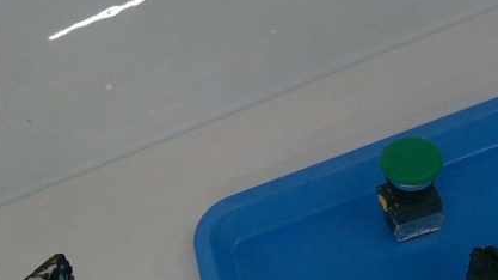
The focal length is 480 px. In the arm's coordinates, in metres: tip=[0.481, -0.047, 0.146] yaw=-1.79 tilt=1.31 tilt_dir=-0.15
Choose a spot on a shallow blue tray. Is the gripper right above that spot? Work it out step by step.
Shallow blue tray: pixel (301, 262)
Spot straight below the gripper: below the picture
Offset right in the picture ≈ -0.015 m
Offset up in the picture ≈ 0.140 m
Picture right, in the arm's axes = (cos(yaw), sin(yaw)) = (cos(-1.79), sin(-1.79)) = (-0.217, -0.976)
Picture up, in the arm's axes = (-sin(yaw), cos(yaw)) = (0.976, -0.217)
Move = offset right × picture right + offset up × picture up = -0.015 × (-0.217, -0.976) + 0.140 × (0.976, -0.217) = (0.140, -0.016) m
Goal = tip + move = (0.481, -0.047) + (0.140, -0.016) = (0.621, -0.063) m
Distance to move = √(0.140² + (-0.016)²) = 0.141 m
Lined up (within 0.02 m)? 0.141 ≥ 0.02, so no
